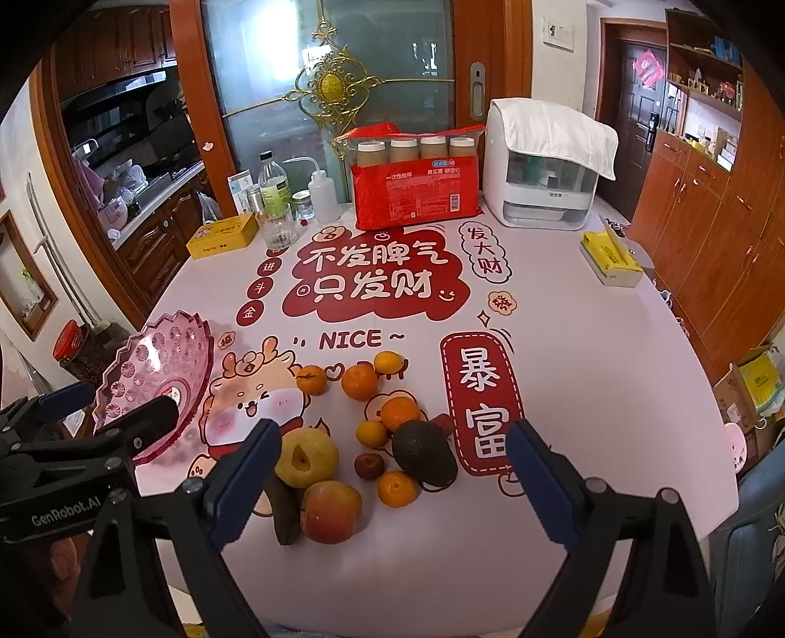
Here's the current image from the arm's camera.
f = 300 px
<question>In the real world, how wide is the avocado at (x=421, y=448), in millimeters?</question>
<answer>I'd say 54 mm.</answer>
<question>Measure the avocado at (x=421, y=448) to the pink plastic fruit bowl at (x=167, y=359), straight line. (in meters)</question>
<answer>Looks like 0.449 m.</answer>
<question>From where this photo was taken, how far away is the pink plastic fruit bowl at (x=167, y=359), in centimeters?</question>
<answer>The pink plastic fruit bowl at (x=167, y=359) sits about 41.5 cm away.</answer>
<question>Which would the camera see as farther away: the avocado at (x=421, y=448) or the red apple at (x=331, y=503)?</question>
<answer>The avocado is further away.</answer>
